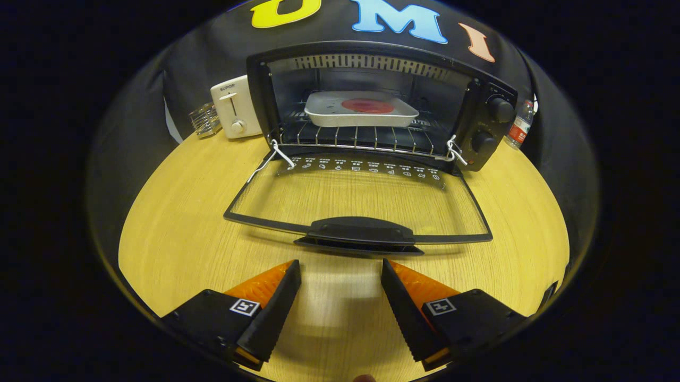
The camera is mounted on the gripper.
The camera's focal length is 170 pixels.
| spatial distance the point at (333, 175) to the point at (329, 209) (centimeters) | 6 |
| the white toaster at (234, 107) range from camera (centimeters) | 22 |
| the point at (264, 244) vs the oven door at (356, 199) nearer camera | point at (264, 244) |
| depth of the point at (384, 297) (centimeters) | 11 |
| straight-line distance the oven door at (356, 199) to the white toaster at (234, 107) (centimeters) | 28 |
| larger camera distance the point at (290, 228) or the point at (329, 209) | point at (329, 209) |
